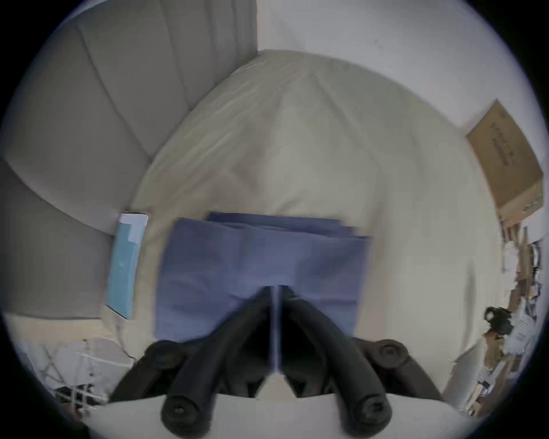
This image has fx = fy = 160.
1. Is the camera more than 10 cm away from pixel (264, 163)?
Yep
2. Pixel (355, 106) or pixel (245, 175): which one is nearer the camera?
pixel (245, 175)
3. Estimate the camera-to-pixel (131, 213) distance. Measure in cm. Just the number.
21.2
